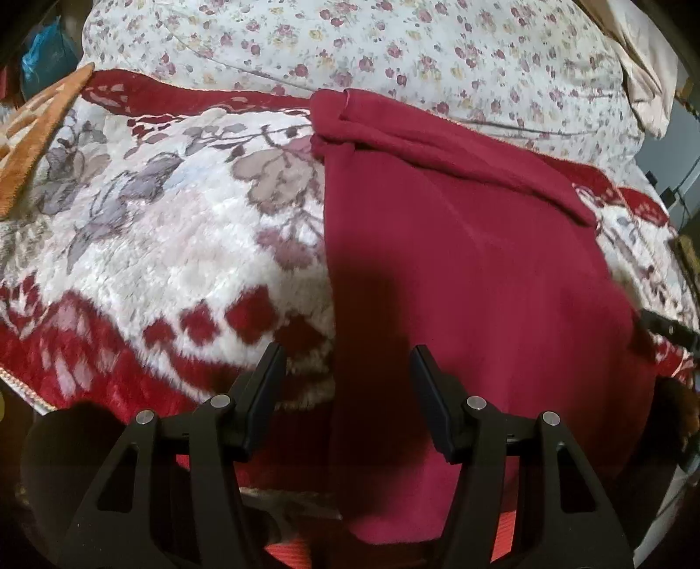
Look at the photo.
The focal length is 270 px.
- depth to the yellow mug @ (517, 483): Yellow mug not found.
- depth of the dark red garment @ (473, 272): 15.6 centimeters.
- camera-to-point at (273, 281) distance: 15.7 centimeters.
